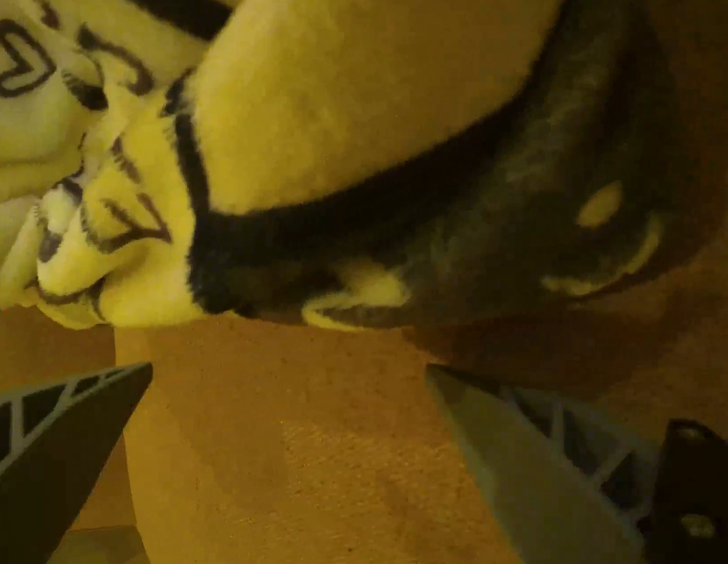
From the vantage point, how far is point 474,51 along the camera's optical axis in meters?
0.058

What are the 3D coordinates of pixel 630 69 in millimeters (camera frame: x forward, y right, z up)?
(68, 45, 34)

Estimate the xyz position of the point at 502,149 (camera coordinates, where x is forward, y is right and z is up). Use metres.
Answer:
(0.070, 0.022, 0.021)

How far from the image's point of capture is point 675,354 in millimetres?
90

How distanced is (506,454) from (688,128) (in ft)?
0.241

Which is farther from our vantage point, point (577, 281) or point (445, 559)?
point (445, 559)

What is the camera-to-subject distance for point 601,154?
0.235 feet

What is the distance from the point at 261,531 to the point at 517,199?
8.29 inches

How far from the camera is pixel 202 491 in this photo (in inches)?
9.98

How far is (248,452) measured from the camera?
0.206 meters

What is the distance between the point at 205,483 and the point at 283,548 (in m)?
0.077

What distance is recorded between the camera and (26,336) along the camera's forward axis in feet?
1.228

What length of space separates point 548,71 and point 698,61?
0.045 m

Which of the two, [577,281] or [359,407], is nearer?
[577,281]

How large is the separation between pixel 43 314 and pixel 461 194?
0.446 metres

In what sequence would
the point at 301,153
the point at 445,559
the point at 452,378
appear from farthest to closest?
1. the point at 445,559
2. the point at 452,378
3. the point at 301,153

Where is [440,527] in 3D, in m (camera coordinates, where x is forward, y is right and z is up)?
(0.135, 0.025, -0.076)

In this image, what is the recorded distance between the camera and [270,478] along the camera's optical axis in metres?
0.196

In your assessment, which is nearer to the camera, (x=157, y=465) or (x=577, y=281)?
(x=577, y=281)

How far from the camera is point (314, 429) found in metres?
0.169

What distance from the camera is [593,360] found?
4.02 inches

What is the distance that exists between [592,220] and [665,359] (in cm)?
3.9

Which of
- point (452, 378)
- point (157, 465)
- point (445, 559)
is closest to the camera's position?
point (452, 378)
